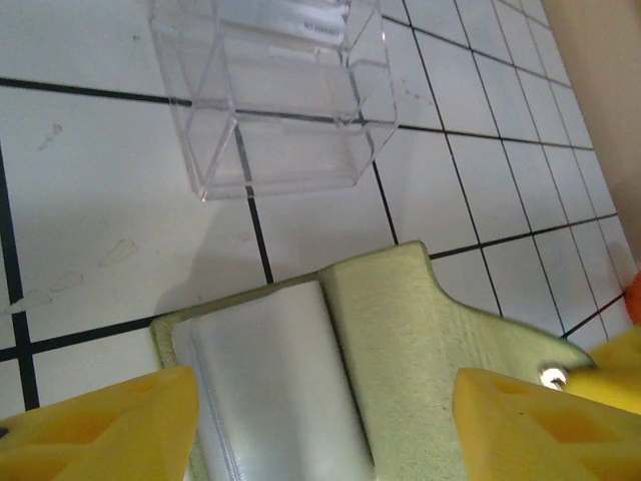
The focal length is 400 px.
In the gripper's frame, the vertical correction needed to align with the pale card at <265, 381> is 6 cm down.
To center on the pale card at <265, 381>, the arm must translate left.
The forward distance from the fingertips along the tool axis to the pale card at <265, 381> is 6 cm.
